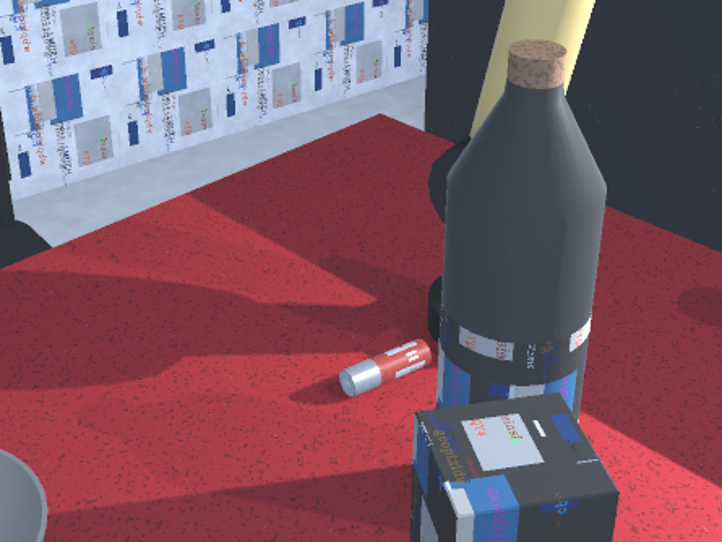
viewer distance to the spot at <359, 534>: 28.6 inches.
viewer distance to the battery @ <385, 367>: 33.3 inches.
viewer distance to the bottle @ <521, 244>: 23.7 inches.
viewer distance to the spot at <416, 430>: 20.0 inches.
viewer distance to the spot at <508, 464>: 18.8 inches.
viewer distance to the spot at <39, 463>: 30.8 inches.
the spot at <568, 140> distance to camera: 23.5 inches.
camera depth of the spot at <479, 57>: 49.4 inches.
